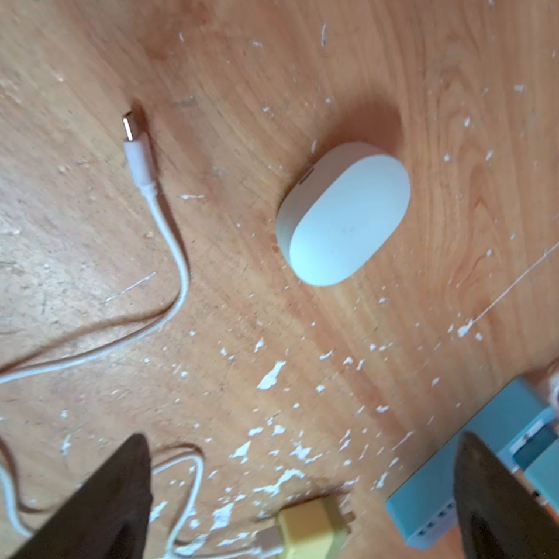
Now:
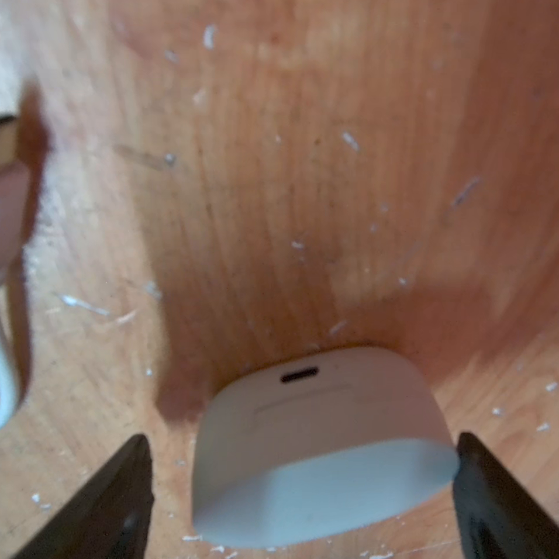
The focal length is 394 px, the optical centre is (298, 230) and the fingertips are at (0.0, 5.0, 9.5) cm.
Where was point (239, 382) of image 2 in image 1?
[283, 203]
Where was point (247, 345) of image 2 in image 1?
[275, 182]
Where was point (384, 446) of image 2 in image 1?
[356, 166]
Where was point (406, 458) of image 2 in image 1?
[376, 172]
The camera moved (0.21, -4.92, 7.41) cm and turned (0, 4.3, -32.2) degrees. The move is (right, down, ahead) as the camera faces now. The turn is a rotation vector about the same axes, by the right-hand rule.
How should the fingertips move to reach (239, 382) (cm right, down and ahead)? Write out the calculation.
Match in image 1: (283, 203)
Lens distortion: small
Without the rotation = (283, 203) rotated by (0, -4.3, 32.2) degrees = (272, 191)
Disparity in y = 191 − 382 = -191 px
Pixels from centre = 191 − 230 = -39 px
Depth = (focal length × move down − pixels from centre × move ahead) / disparity = (394 × (-4.92) − (-39) × 7.41) / (-191) = (-1938.48 − (-288.99)) / (-191) = -1649.49 / (-191) = 8.6 cm
Right of the camera ≈ -1.3 cm
Down from the camera ≈ 3.1 cm
Offset = (right, down, depth) − fingertips = (-1.3, 3.1, 8.6) − (0.0, 5.0, 9.5) = (-1.3, -1.9, -0.9) cm
Would the fingertips close on that exact spot? no
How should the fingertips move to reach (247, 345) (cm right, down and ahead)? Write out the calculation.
Match in image 1: (275, 182)
Lens distortion: small
Without the rotation = (275, 182) rotated by (0, -4.3, 32.2) degrees = (276, 169)
Disparity in y = 169 − 345 = -176 px
Pixels from centre = 169 − 230 = -61 px
Depth = (focal length × move down − pixels from centre × move ahead) / disparity = (394 × (-4.92) − (-61) × 7.41) / (-176) = (-1938.48 − (-452.01)) / (-176) = -1486.47 / (-176) = 8.4 cm
Right of the camera ≈ -1.1 cm
Down from the camera ≈ 2.3 cm
Offset = (right, down, depth) − fingertips = (-1.1, 2.3, 8.4) − (0.0, 5.0, 9.5) = (-1.1, -2.7, -1.1) cm
Would the fingertips close on that exact spot? no
